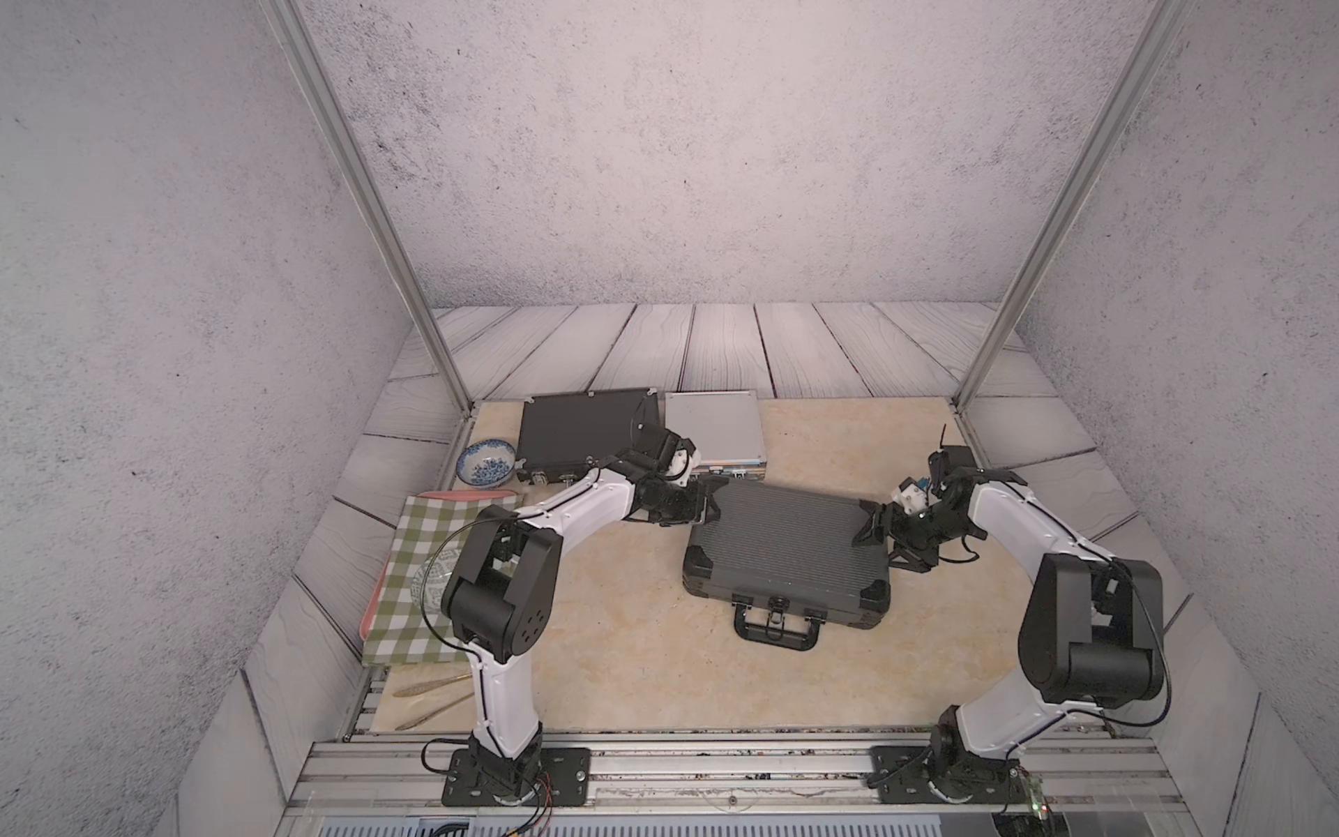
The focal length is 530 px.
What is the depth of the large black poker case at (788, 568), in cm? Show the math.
Edge pixels: (685, 550), (891, 585)
Real size ≈ 33.2 cm
Size in pixels = √((891 - 685)² + (585 - 550)²) = 209 px
Distance = focal length · real size / size in pixels = 530 · 33.2 / 209 = 84.2 cm
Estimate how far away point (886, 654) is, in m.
0.86
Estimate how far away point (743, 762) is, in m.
0.76
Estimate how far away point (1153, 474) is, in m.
0.77
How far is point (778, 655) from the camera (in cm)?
86.0
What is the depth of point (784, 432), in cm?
117.6
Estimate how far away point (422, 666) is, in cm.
84.6
